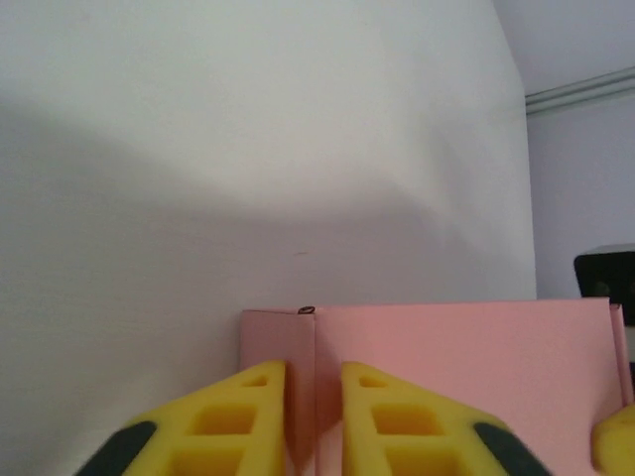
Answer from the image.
quick q: pixel (600,450) farther from cam than pixel (142,63)?
(1) No
(2) Yes
Answer: (2)
Need to know the nearer one: pixel (616,89) or pixel (138,181).
(1) pixel (138,181)
(2) pixel (616,89)
Answer: (1)
What's the depth to pixel (27,185)?
(1) 8.2 centimeters
(2) 5.4 centimeters
Answer: (1)
Please estimate how far pixel (574,184) lies from pixel (27,185).
(1) 38.6 centimeters
(2) 82.4 centimeters
(3) 18.1 centimeters
Answer: (2)
checking depth order, pixel (307,119) or pixel (574,184) nearer the camera?
(1) pixel (307,119)
(2) pixel (574,184)
Answer: (1)
